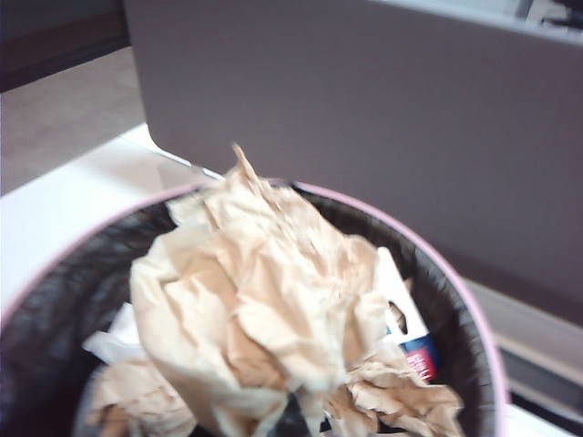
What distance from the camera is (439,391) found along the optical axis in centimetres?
17.4

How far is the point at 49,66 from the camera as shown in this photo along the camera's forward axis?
9.027 ft

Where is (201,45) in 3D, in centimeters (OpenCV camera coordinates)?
(-13.0, -23.5, 57.0)

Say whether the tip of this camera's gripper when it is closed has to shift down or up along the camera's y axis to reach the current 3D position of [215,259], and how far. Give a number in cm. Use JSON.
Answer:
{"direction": "up", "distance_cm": 2.5}

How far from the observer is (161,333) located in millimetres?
91

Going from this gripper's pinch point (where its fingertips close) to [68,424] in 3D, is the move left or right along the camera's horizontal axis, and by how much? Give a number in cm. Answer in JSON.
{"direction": "left", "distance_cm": 10.3}

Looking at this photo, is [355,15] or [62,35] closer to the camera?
[355,15]

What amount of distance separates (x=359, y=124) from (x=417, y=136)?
2.83 inches

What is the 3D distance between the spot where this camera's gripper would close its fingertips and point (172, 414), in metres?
0.084

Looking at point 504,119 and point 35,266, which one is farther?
point 35,266

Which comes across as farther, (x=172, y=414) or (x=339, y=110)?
(x=339, y=110)

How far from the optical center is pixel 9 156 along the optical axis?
2056mm

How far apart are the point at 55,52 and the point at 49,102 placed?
0.488 m

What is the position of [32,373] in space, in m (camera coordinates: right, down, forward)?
(-0.127, 0.075, 0.199)

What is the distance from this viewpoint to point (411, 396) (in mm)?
174

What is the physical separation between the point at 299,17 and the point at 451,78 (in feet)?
0.600

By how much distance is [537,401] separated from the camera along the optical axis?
45.5 cm

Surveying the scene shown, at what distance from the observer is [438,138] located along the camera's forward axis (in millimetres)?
458

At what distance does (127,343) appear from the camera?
0.233 metres

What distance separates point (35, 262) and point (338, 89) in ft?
1.556

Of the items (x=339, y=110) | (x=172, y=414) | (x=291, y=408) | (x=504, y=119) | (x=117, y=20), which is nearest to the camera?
(x=291, y=408)

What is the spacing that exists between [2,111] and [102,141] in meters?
0.733

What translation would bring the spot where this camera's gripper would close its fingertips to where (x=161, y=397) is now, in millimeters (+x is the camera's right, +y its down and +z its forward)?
(-44, 34, 69)

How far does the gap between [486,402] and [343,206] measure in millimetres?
144

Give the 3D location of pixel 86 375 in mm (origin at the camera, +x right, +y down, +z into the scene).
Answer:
(-115, 87, 227)

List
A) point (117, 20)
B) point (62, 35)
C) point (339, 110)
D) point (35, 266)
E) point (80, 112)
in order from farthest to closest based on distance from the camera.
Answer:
point (117, 20)
point (62, 35)
point (80, 112)
point (35, 266)
point (339, 110)

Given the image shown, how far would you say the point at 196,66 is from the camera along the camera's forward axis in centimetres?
59.5
